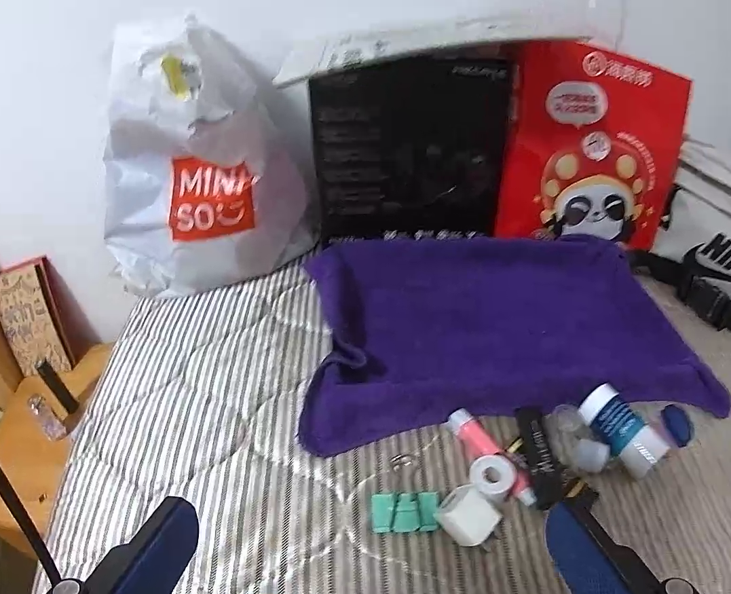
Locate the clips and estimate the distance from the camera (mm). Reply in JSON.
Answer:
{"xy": [404, 512], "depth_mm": 233}

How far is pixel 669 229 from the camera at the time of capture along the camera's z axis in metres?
0.45

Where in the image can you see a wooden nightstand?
[14, 425]

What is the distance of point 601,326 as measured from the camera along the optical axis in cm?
37.5

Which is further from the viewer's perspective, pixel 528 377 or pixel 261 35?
pixel 261 35

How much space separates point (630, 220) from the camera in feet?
1.49

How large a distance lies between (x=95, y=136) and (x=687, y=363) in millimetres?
755

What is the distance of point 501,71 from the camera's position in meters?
0.38

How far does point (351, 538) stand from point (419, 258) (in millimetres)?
296

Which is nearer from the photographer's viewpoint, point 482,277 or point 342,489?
point 342,489

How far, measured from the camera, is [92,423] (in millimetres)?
310

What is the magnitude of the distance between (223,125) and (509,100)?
284 millimetres

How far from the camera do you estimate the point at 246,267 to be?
1.450 feet

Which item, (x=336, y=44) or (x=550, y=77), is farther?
(x=336, y=44)

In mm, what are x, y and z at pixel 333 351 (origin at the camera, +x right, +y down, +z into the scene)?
(-24, 42, 317)

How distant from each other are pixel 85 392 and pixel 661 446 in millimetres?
768

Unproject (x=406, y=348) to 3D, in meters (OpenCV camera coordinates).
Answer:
(0.035, 0.044, 0.357)

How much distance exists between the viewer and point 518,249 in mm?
445

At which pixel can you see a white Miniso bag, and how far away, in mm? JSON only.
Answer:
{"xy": [197, 181], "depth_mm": 366}

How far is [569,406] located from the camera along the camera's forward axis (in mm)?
286
